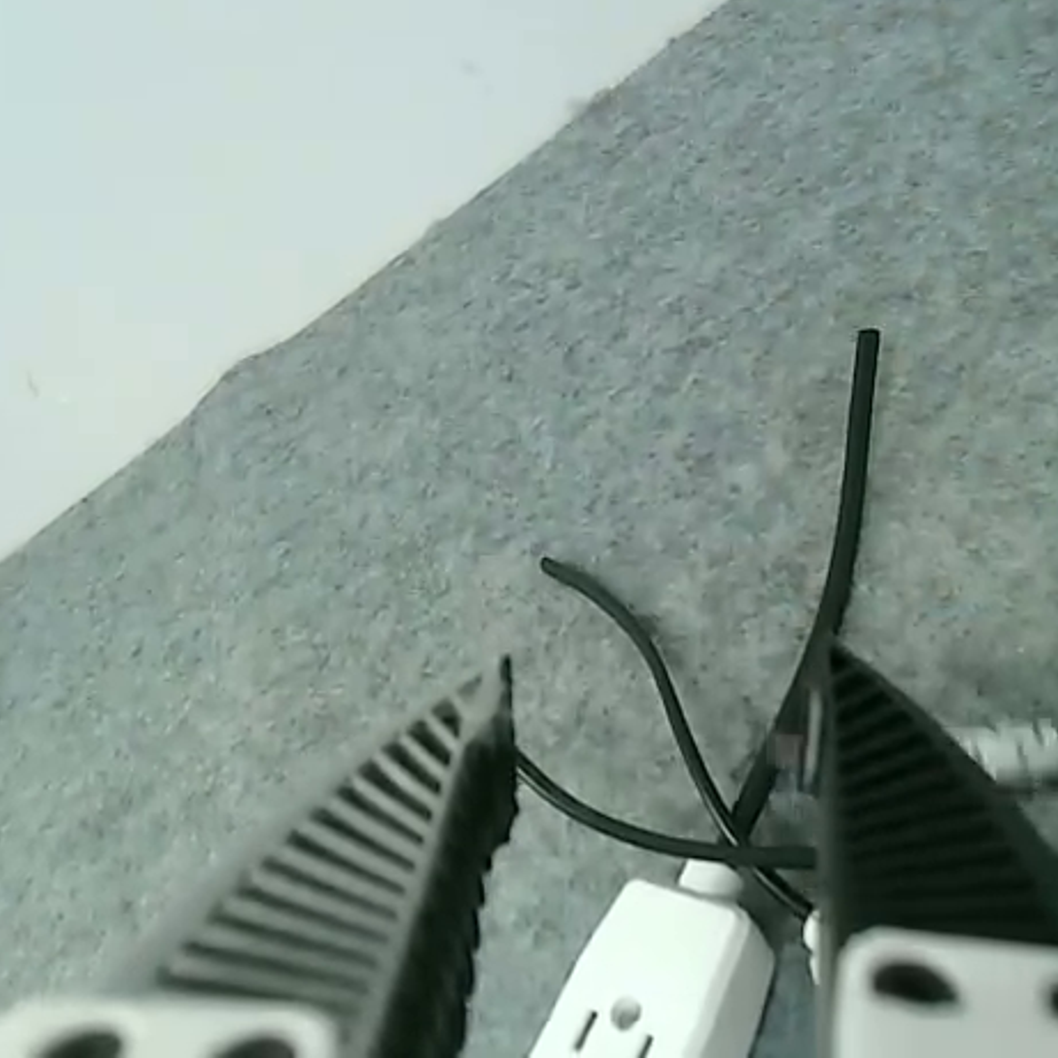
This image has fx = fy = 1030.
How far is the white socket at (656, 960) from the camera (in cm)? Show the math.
Actual span ≈ 3.5 cm
Edge pixels: (577, 960), (774, 960)
Span in pixels = 774 − 577 = 197 px
Depth = focal length × actual span / span in pixels = 1030 × 3.5 / 197 = 18.3 cm
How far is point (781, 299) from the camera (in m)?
0.296
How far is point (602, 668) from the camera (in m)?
0.249
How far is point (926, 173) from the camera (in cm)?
29.7
